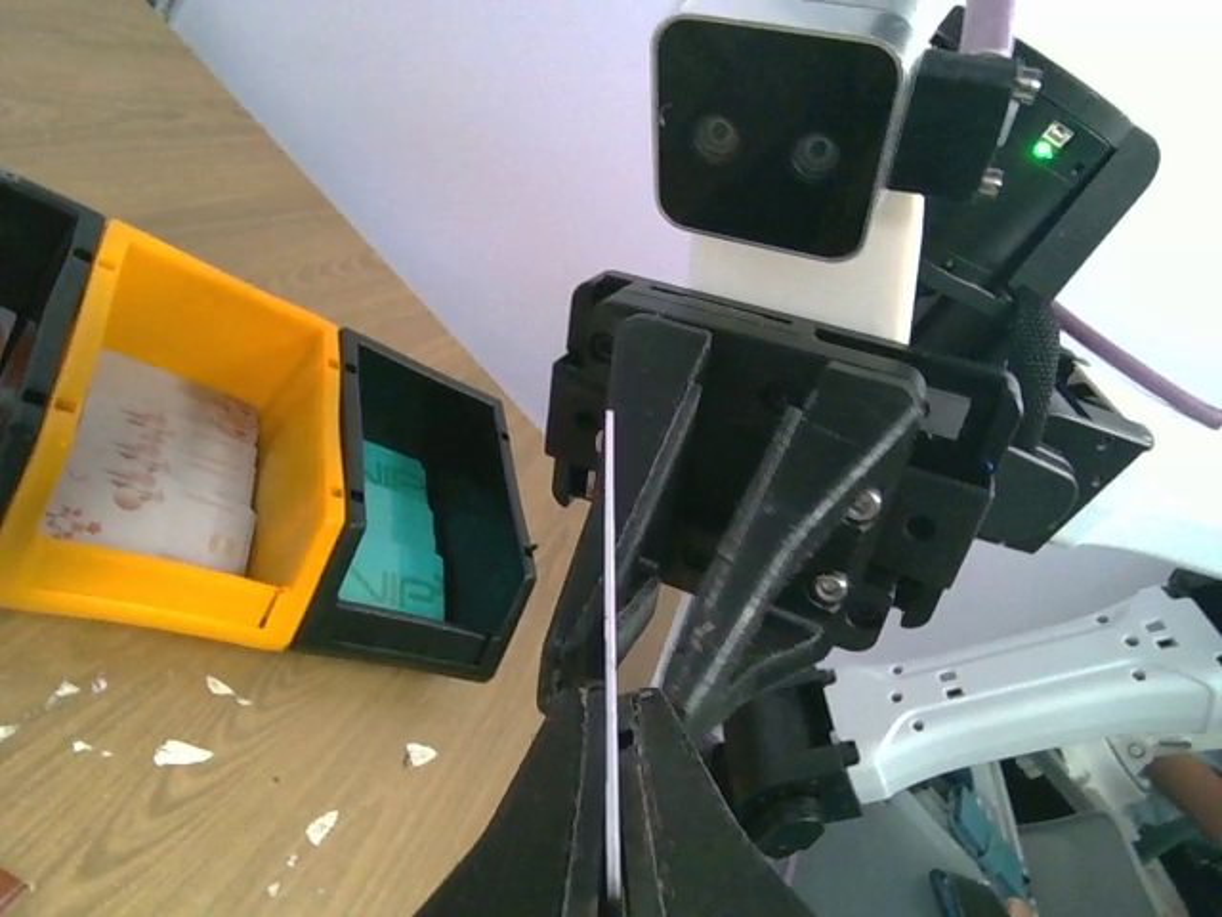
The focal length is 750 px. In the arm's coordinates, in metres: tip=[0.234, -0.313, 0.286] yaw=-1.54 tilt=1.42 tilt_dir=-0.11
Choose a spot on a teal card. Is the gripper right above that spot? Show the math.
Teal card: pixel (403, 553)
Where the gripper would land: below the image
Error right in the image ~ 0.068 m
Error up in the image ~ 0.275 m
Image right, in the arm's axes = (cos(yaw), sin(yaw)) = (cos(-1.54), sin(-1.54)) = (0.031, -1.000)
Image up, in the arm's axes = (-sin(yaw), cos(yaw)) = (1.000, 0.031)
Move = error right * image right + error up * image up = 0.068 * (0.031, -1.000) + 0.275 * (1.000, 0.031) = (0.277, -0.059) m
New position = tip + move = (0.234, -0.313) + (0.277, -0.059) = (0.511, -0.372) m
Distance to move = sqrt(0.277**2 + (-0.059)**2) = 0.283 m
Lined up (within 0.02 m)? 0.283 >= 0.02, so no
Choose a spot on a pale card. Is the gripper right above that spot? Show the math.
Pale card: pixel (153, 459)
Where the gripper would land: below the image
Error right in the image ~ -0.073 m
Error up in the image ~ 0.244 m
Image right, in the arm's axes = (cos(yaw), sin(yaw)) = (cos(-1.54), sin(-1.54)) = (0.031, -1.000)
Image up, in the arm's axes = (-sin(yaw), cos(yaw)) = (1.000, 0.031)
Move = error right * image right + error up * image up = -0.073 * (0.031, -1.000) + 0.244 * (1.000, 0.031) = (0.242, 0.081) m
New position = tip + move = (0.234, -0.313) + (0.242, 0.081) = (0.476, -0.232) m
Distance to move = sqrt(0.242**2 + 0.081**2) = 0.255 m
Lined up (within 0.02 m)? 0.255 >= 0.02, so no
